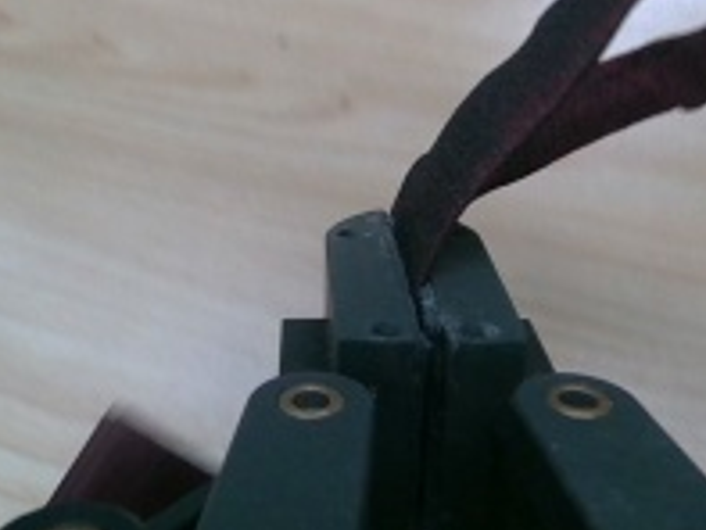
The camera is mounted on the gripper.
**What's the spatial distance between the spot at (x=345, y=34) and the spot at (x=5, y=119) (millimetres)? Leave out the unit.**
108

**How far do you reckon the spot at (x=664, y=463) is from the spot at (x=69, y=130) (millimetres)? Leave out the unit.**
205

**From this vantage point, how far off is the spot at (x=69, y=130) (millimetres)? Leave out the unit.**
229

